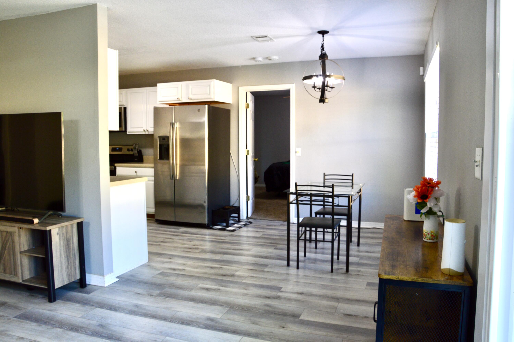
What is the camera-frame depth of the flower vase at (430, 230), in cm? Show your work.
Opposite edges: (430, 215), (430, 242)
Actual size across the view ≈ 13.6 cm
Size in pixels = 242 - 215 = 27 px
Focal length ≈ 390 px
Distance = focal length × actual size / size in pixels = 390 × 13.6 / 27 = 196.4 cm
